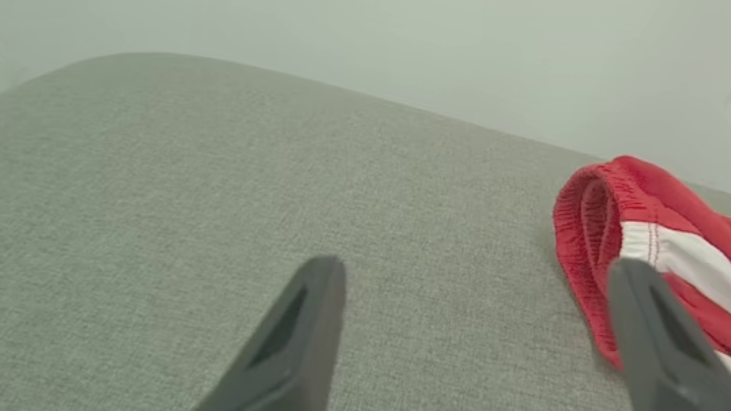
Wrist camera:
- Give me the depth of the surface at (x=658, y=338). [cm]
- 8 cm
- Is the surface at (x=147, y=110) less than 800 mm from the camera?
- yep
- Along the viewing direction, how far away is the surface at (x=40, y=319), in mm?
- 267 mm
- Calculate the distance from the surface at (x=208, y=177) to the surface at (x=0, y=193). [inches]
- 4 in
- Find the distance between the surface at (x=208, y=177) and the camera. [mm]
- 363 mm
